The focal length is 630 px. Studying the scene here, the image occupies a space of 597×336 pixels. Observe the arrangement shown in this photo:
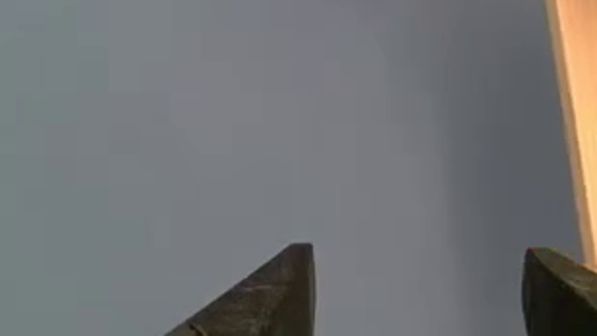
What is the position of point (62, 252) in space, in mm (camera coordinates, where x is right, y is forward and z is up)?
(-152, 420, -55)

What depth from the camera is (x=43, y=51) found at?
0.457 m

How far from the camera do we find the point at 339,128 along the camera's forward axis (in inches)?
17.46

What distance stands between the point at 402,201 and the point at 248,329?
0.366 metres

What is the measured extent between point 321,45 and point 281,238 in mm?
146

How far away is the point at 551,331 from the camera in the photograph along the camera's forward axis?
3.41 inches

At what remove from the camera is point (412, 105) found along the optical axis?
449 mm

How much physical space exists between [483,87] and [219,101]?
7.67 inches

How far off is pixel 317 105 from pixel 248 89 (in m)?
0.051

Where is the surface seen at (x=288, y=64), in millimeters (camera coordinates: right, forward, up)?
(-6, 456, 76)

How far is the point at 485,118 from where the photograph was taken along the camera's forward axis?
0.447 meters

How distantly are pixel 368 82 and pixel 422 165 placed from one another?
2.88 inches

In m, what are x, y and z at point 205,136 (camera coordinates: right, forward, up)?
(-0.063, 0.441, 0.022)

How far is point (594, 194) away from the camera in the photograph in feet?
0.904

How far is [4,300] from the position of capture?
0.412m

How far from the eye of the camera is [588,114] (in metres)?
0.285

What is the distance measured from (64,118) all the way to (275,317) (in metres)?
0.403

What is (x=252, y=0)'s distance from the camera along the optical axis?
0.470 meters
